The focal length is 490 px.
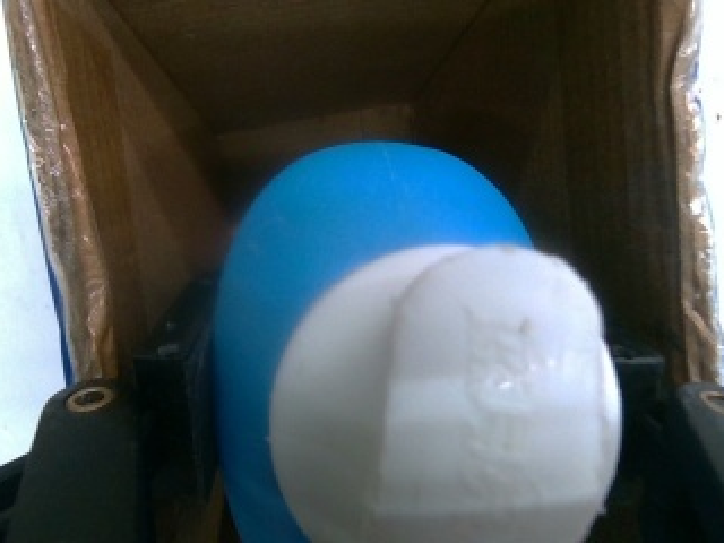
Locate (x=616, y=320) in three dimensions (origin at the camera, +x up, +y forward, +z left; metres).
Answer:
(-0.008, 0.080, -0.040)

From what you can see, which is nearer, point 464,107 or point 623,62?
point 623,62

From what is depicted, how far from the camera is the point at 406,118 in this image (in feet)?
0.761

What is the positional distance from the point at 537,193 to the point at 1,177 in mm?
240

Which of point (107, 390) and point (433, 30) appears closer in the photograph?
point (107, 390)

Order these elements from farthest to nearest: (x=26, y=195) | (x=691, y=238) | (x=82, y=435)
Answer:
(x=26, y=195) → (x=691, y=238) → (x=82, y=435)

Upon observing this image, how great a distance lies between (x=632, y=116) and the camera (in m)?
0.086

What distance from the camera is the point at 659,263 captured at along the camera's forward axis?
0.083 metres

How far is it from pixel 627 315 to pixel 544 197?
0.107ft

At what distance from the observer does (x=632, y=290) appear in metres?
0.076

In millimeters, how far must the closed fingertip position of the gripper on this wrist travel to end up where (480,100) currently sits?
72

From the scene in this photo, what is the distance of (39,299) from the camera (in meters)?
0.223

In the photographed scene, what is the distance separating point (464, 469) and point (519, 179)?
0.074 m

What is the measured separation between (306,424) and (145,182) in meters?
0.068

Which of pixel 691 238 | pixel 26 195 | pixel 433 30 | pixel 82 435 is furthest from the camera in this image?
pixel 26 195

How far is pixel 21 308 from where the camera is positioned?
22.3 centimetres

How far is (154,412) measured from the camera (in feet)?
0.220

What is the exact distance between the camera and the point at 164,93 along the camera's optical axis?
0.420ft

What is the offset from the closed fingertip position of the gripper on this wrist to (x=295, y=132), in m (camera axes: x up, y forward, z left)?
(0.073, 0.115, 0.032)

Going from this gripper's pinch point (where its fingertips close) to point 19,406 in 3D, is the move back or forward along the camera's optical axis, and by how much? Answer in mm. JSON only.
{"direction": "forward", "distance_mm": 112}

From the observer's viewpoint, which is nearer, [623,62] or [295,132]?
[623,62]

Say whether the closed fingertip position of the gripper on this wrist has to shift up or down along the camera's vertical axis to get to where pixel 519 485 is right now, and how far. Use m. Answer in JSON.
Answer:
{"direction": "down", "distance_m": 0.016}

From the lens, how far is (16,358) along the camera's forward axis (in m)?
0.224

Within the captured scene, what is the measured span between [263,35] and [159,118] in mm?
34

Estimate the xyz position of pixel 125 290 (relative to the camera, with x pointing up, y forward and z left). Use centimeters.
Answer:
(-0.3, 6.9, 3.5)

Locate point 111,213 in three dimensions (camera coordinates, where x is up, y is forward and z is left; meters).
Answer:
(0.010, 0.081, 0.043)

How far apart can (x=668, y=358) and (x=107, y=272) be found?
0.272 feet
